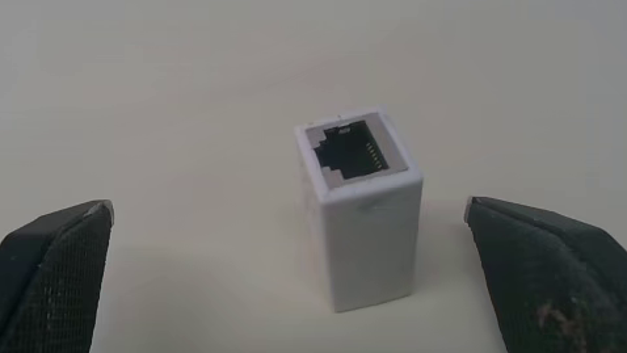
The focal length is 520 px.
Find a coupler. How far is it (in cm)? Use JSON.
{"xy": [360, 210], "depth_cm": 9.2}
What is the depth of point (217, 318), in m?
0.11
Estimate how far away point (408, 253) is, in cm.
10.0
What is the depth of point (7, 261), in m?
0.07
